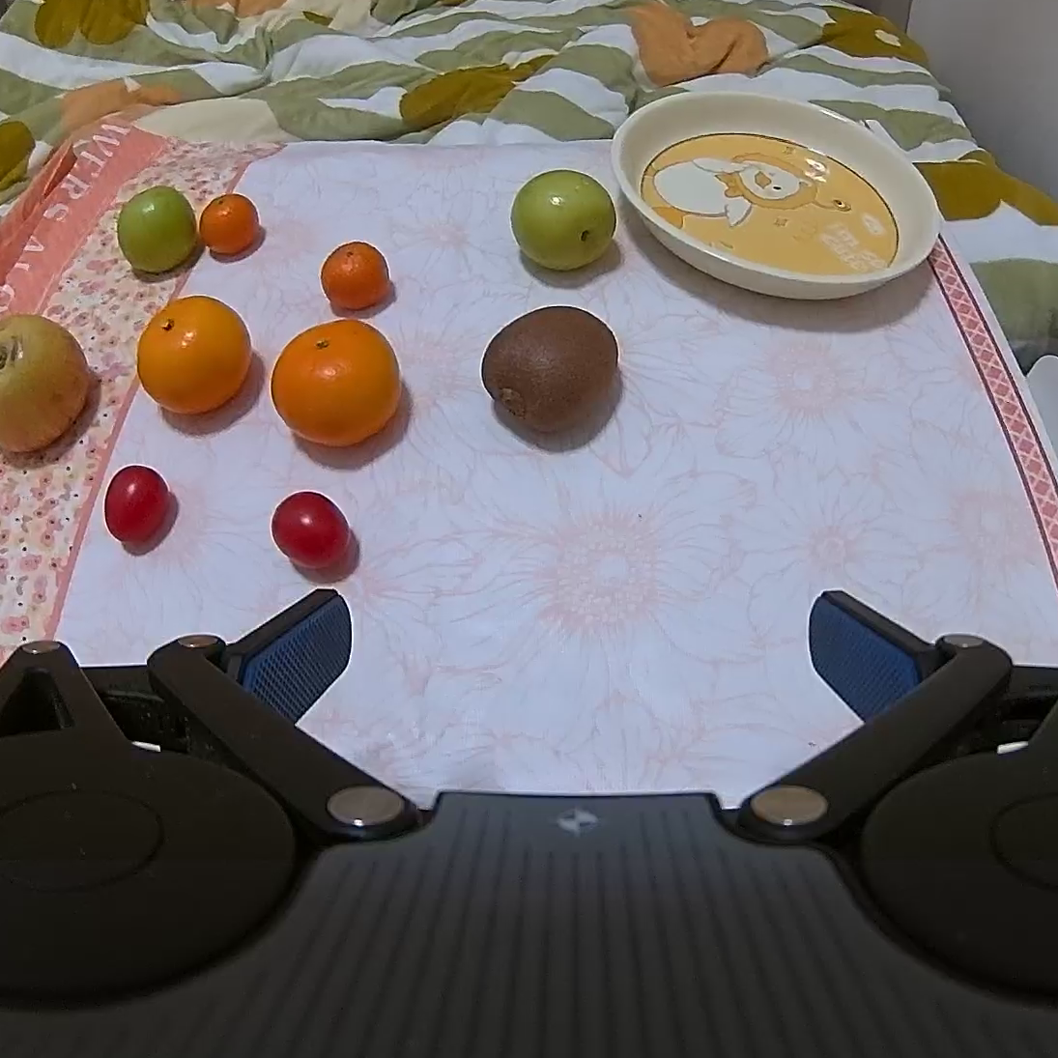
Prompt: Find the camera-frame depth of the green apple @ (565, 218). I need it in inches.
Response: 13.9 inches

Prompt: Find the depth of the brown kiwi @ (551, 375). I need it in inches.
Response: 11.7 inches

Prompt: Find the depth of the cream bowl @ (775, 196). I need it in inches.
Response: 16.7 inches

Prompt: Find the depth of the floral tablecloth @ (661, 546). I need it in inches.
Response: 11.4 inches

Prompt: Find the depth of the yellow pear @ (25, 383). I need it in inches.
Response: 10.9 inches

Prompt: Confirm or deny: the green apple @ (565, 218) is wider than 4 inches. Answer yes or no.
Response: no

